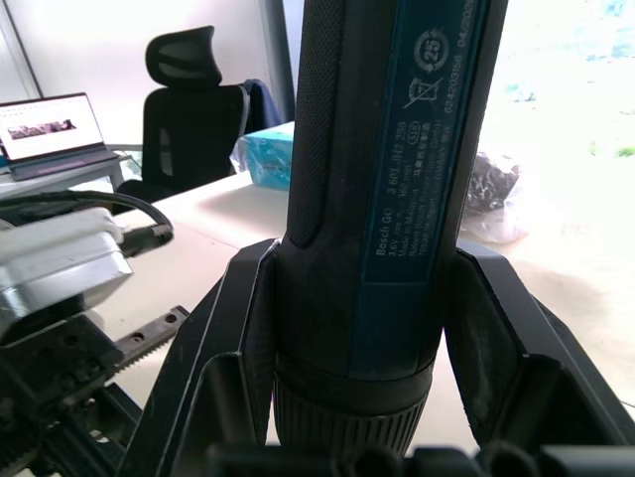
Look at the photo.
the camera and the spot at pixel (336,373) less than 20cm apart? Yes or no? Yes.
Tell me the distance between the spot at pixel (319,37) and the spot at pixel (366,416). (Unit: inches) 3in.
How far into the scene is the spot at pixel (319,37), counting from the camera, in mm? 64mm.
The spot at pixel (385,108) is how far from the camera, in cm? 6cm.
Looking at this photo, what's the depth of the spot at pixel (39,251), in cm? 11cm.
